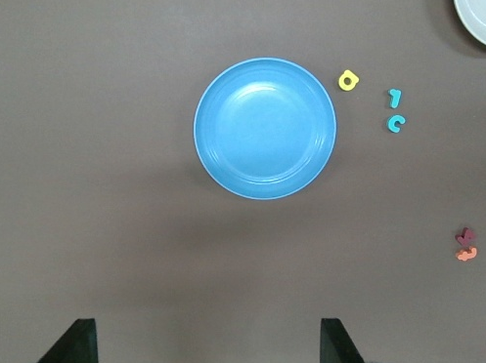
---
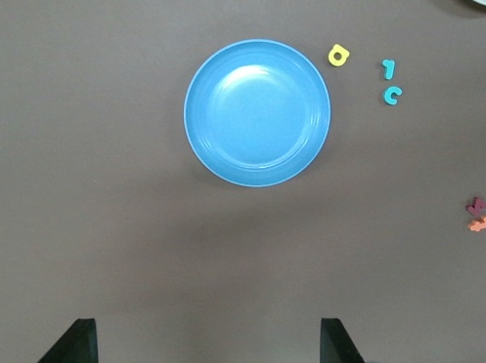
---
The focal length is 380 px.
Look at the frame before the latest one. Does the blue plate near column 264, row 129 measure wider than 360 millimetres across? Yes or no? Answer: no
